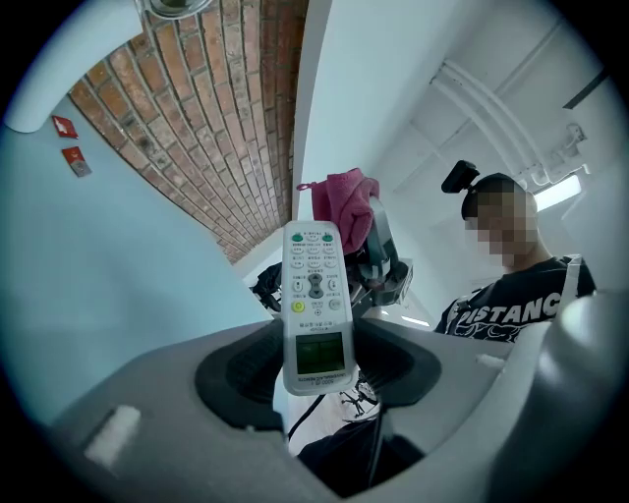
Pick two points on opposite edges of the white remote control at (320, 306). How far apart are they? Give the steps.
Actual size ≈ 5.1 cm
Opposite edges: (281, 308), (351, 306)
Size in the image = √((351 - 281)² + (308 - 306)²) = 70 px
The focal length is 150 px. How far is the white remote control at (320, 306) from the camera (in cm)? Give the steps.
Distance = focal length · actual size / size in the image = 150 · 5.1 / 70 = 10.9 cm
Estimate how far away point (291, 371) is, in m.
0.09
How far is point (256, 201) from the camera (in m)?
0.97
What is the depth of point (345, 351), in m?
0.09
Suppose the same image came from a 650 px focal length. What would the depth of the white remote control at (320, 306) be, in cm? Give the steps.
Distance = focal length · actual size / size in the image = 650 · 5.1 / 70 = 47.4 cm
